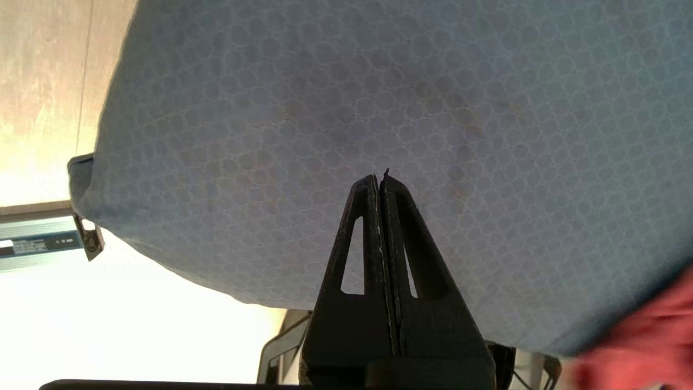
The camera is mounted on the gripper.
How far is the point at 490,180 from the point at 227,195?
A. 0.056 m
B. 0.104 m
B. 0.104 m

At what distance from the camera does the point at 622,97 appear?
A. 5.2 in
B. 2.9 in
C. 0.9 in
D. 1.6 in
A. 5.2 in

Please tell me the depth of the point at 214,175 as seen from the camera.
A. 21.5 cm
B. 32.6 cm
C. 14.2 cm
C. 14.2 cm

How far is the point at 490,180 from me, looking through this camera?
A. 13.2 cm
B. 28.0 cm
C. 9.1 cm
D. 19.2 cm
A. 13.2 cm

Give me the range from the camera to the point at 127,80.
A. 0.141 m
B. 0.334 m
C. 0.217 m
A. 0.141 m

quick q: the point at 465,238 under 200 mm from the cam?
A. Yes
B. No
A. Yes

